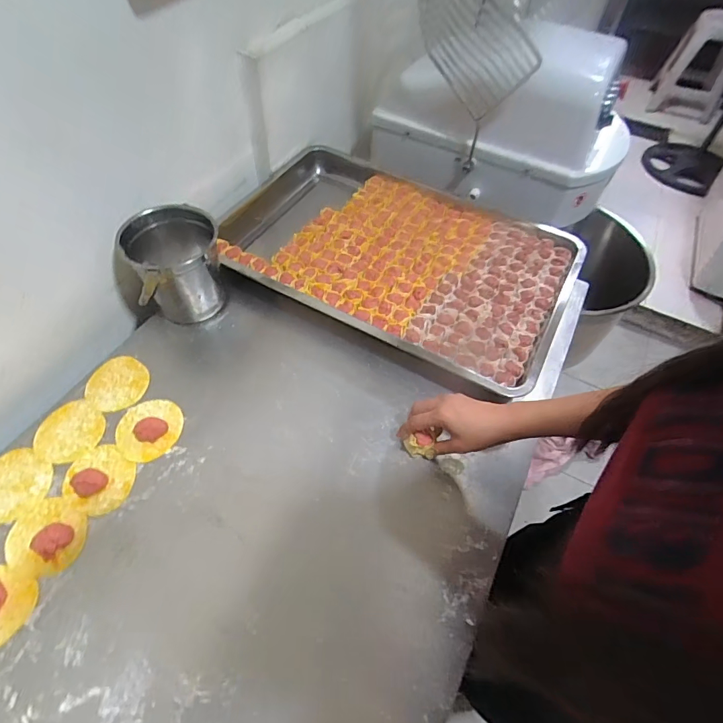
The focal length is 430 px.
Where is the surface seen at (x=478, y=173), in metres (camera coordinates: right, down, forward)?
(0.240, -0.384, 0.878)

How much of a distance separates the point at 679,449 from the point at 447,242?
58.3 cm

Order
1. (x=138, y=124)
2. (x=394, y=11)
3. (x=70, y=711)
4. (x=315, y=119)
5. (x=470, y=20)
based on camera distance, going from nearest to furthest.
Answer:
(x=70, y=711), (x=138, y=124), (x=470, y=20), (x=394, y=11), (x=315, y=119)

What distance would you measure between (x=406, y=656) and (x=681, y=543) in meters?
0.338

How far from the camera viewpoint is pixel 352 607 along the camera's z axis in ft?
1.546

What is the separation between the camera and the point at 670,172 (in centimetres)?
206.6

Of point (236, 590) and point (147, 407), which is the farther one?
point (147, 407)

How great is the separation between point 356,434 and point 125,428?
0.306 meters

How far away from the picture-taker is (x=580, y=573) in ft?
0.804

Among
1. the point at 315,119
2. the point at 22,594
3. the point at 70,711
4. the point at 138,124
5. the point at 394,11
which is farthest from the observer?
the point at 315,119

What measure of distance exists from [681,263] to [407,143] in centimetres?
175.8

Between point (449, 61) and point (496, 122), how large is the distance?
0.432 ft

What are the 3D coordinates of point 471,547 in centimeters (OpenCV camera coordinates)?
(13.0, 22.0, 50.9)

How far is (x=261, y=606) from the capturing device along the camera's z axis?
46.4 cm

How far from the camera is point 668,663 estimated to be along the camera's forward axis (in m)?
0.195

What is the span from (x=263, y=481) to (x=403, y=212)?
0.548m

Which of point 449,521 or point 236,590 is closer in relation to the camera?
point 236,590

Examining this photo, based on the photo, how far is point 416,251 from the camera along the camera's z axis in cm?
75.5

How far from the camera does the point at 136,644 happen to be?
17.26 inches

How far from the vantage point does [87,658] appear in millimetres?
431

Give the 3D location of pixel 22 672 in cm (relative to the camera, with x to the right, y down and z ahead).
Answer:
(-33.4, 30.6, 42.4)

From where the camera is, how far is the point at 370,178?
84.9 cm

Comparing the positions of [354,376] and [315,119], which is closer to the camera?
[354,376]
